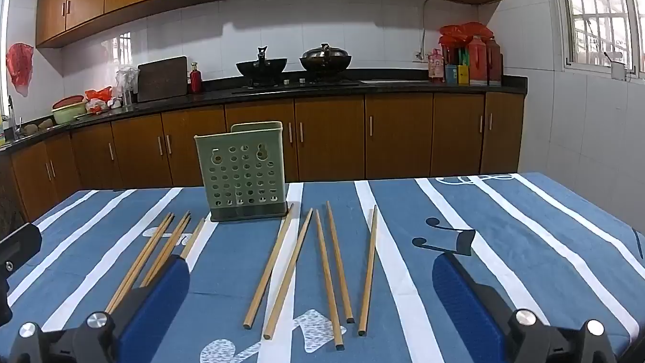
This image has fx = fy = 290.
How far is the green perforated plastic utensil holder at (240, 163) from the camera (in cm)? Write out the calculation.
True size ≈ 12.6 cm
Edge pixels: (202, 174), (283, 168)
Size in pixels = sqrt((283 - 202)^2 + (174 - 168)^2) = 81 px
Depth = focal length * true size / size in pixels = 290 * 12.6 / 81 = 45.1 cm
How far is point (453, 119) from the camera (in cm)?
158.6
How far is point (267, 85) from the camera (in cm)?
170.3
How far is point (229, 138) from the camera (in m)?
0.409
